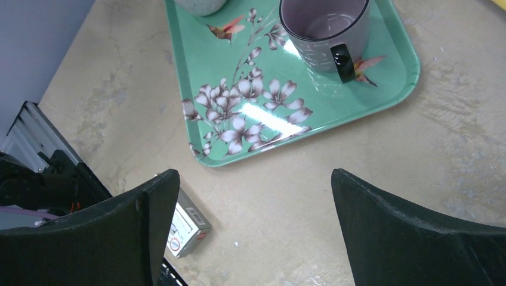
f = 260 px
To get the tray @ 285,102 to the position of the black handle @ 341,56, move it in camera terms 4.3 cm right, 2.8 cm up and 9.9 cm back.
Between the small box @ 190,227 and the mug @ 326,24, the object the gripper's fingertips would have to travel a shorter distance to reach is the small box.
